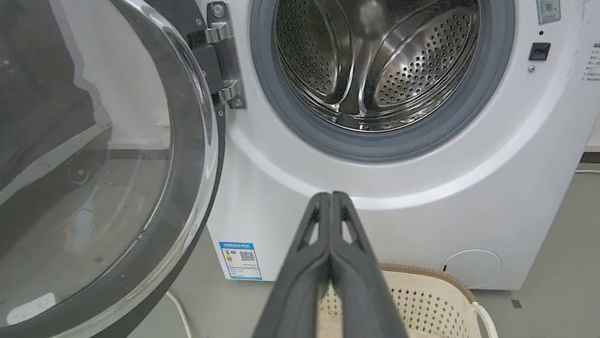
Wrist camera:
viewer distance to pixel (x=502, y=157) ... 44.6cm.
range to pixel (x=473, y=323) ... 43.4cm.
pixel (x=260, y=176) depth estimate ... 53.7cm.
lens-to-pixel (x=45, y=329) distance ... 25.3cm.
